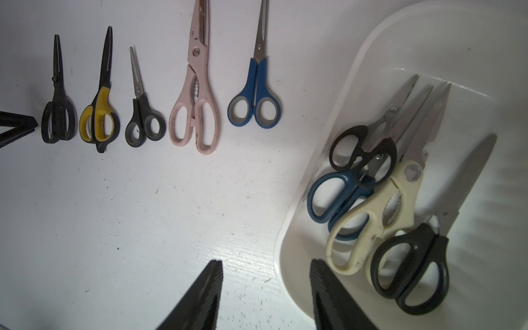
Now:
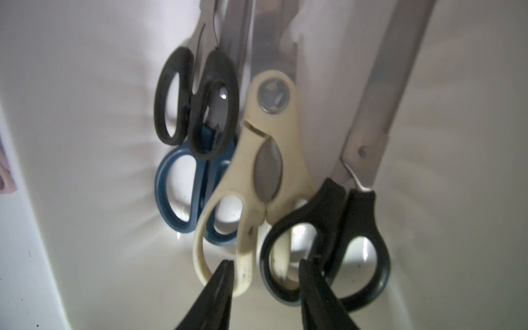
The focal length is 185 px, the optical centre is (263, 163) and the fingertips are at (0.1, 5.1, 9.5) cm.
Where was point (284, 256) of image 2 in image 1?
[383, 262]
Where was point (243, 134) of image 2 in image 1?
[389, 184]
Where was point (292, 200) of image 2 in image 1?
[400, 229]
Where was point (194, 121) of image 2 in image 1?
[361, 165]
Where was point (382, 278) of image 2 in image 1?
[443, 293]
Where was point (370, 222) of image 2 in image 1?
[443, 255]
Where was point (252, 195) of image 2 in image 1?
[381, 218]
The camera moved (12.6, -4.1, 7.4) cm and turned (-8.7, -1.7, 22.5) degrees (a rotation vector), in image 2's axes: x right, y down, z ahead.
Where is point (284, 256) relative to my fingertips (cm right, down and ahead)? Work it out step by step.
In image 1: (383, 262)
Lens distortion: small
Corrected for the turn = (383, 262) rotated by (8.7, 1.7, -22.5) degrees = (408, 179)
Parallax in x = 408 − 284 = 124 px
Pixels from centre = 408 − 263 = 145 px
Depth = (focal length × move right − pixels from centre × move ahead) / parallax = (185 × 12.6 − 145 × 7.4) / 124 = (2331 − 1073) / 124 = 1258 / 124 = 10.1 cm
Right of the camera ≈ 1.2 cm
Down from the camera ≈ 4.8 cm
Offset = (right, down, depth) − fingertips = (1.2, 4.8, 10.1) − (0.1, 5.1, 9.5) = (1.1, -0.3, 0.6) cm
Would the fingertips close on that exact spot? maybe
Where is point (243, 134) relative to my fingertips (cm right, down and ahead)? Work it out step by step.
In image 1: (389, 184)
Lens distortion: small
Corrected for the turn = (389, 184) rotated by (8.7, 1.7, -22.5) degrees = (392, 104)
Parallax in x = 392 − 243 = 149 px
Pixels from centre = 392 − 263 = 129 px
Depth = (focal length × move right − pixels from centre × move ahead) / parallax = (185 × 12.6 − 129 × 7.4) / 149 = (2331 − 954.6) / 149 = 1376.4 / 149 = 9.2 cm
Right of the camera = (x − centre x) × depth / focal length = (243 − 263) × 9.2 / 185 = -1.0 cm
Down from the camera = (y − centre y) × depth / focal length = (134 − 163) × 9.2 / 185 = -1.4 cm
Offset = (right, down, depth) − fingertips = (-1.0, -1.4, 9.2) − (0.1, 5.1, 9.5) = (-1.1, -6.5, -0.3) cm
Would the fingertips close on that exact spot? no
